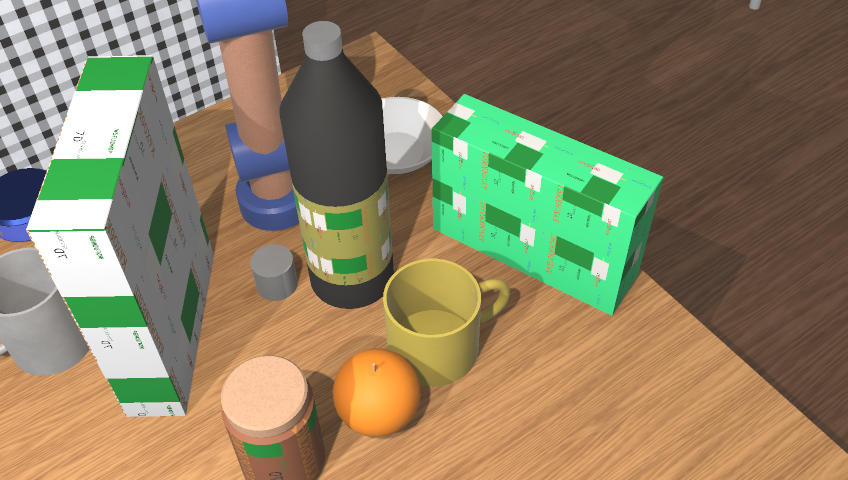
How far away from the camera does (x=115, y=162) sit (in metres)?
0.696

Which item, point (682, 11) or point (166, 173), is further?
point (682, 11)

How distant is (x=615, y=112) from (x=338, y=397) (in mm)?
1717

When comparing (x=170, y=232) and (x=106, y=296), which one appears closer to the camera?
(x=106, y=296)

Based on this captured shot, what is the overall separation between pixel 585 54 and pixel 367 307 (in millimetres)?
1750

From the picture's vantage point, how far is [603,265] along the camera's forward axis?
880 mm

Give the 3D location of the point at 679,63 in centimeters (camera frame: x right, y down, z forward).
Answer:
(68.7, -47.5, 248.3)

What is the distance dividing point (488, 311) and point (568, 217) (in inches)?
4.80

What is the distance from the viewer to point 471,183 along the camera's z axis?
2.989 ft

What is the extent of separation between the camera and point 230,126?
93.6cm

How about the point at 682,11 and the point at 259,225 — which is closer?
the point at 259,225

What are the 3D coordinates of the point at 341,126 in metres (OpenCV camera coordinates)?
(-0.067, -0.093, 0.755)

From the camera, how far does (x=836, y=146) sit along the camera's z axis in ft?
7.452

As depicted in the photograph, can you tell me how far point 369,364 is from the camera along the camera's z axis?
809mm

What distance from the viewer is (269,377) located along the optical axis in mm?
745

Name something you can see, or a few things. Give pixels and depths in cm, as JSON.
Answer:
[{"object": "jar", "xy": [272, 420], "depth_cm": 72.0}, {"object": "box", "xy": [127, 235], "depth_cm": 70.5}]

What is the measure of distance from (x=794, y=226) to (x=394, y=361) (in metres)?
1.566

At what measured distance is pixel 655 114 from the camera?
235.6cm
